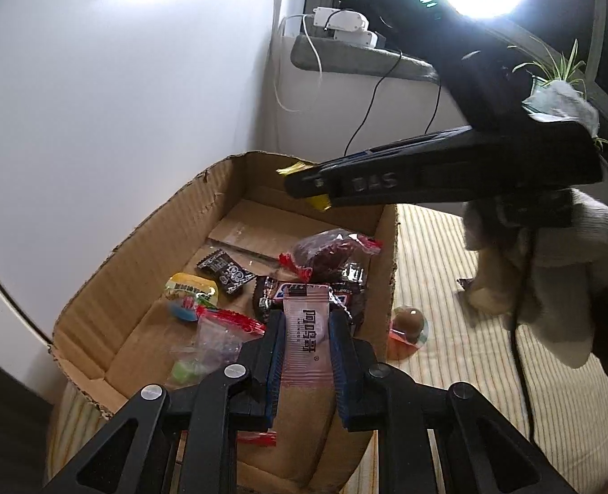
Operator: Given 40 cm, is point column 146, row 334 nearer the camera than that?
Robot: yes
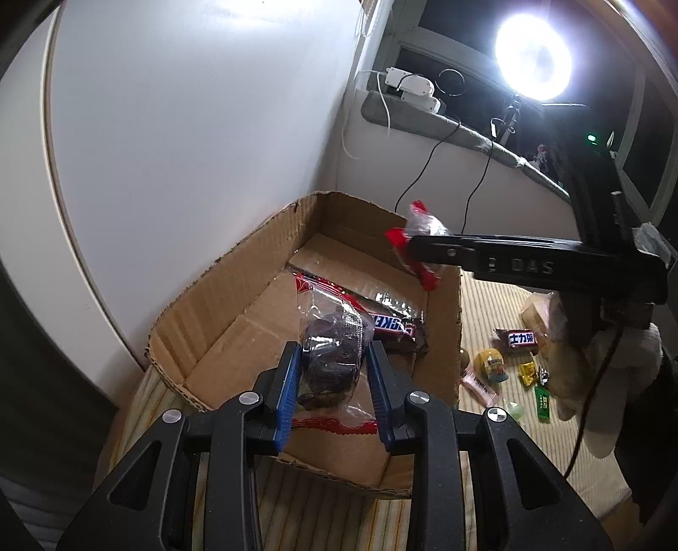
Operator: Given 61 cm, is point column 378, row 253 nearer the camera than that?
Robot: yes
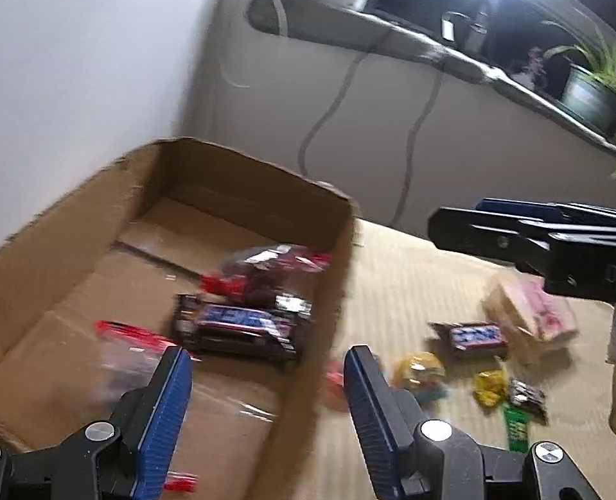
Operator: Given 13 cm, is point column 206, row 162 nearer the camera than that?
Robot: no
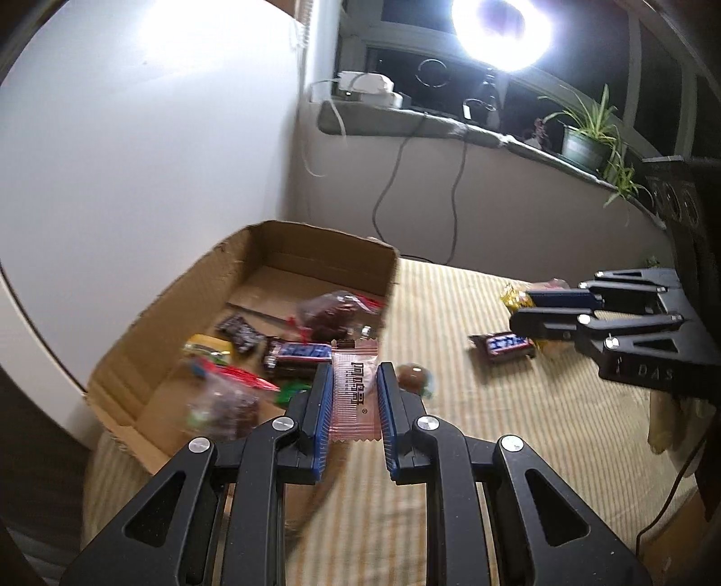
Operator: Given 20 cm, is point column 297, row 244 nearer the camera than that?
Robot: no
